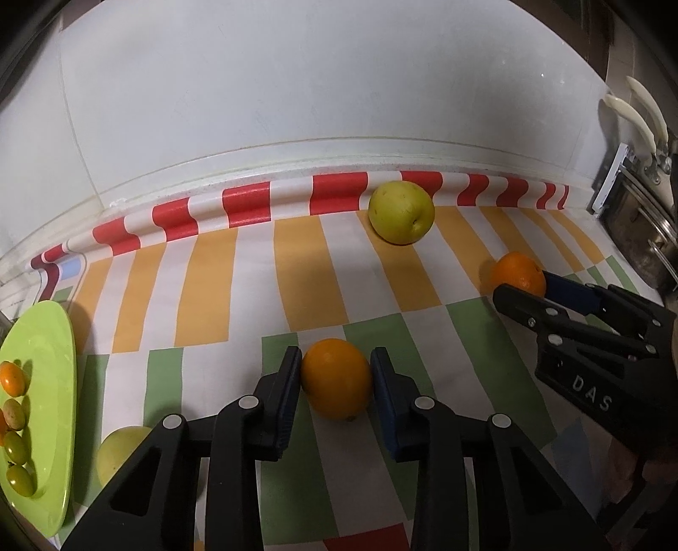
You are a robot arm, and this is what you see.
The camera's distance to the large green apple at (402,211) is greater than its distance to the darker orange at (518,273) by 3.3 cm.
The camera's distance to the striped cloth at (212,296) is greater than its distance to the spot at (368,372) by 5.5 cm.
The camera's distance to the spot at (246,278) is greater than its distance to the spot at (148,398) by 5.9 cm.
